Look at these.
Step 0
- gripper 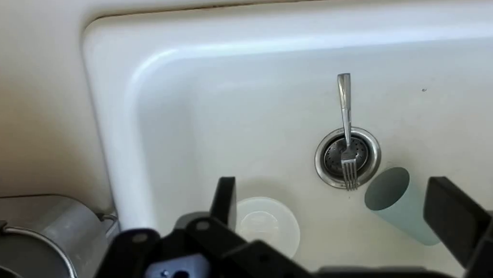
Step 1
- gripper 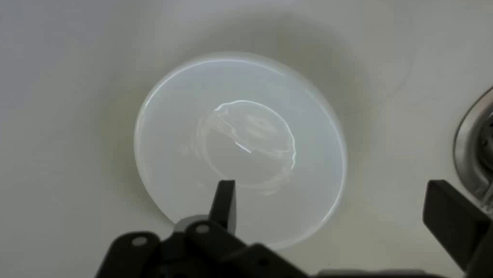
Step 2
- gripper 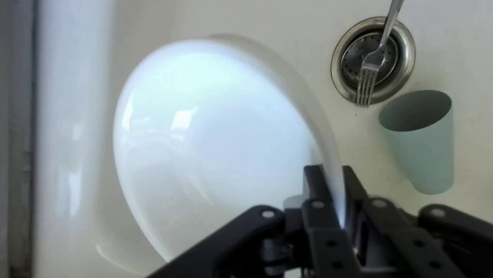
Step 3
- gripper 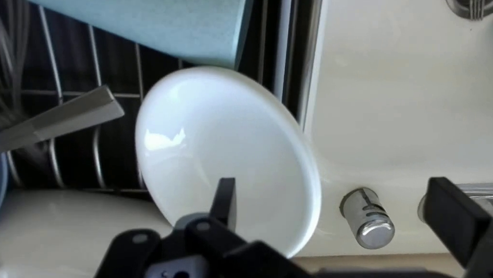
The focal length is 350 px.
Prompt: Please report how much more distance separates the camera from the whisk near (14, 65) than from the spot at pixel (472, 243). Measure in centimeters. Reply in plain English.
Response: About 14.9cm.

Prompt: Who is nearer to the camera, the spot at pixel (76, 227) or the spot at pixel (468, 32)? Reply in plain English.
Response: I'd say the spot at pixel (76, 227).

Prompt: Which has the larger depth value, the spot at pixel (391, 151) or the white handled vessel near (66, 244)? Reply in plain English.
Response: It would be the spot at pixel (391, 151).

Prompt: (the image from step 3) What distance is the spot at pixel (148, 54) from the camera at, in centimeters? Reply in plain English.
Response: I'd say 27.7cm.

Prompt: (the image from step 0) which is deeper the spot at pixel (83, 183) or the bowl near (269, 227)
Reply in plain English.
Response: It's the bowl near (269, 227).

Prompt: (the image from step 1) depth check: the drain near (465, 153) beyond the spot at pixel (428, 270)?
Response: no

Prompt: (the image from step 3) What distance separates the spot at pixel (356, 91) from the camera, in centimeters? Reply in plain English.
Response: Close to 52.2cm.

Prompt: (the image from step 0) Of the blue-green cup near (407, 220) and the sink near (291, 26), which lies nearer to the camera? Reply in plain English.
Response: That would be the sink.

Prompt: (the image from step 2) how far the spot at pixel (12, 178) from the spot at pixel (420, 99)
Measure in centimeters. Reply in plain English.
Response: Somewhere around 52.2cm.

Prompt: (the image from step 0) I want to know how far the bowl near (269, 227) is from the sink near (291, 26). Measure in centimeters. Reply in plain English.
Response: Estimated: 36.6cm.

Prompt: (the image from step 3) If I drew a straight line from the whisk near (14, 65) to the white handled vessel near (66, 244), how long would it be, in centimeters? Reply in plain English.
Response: ~13.6cm

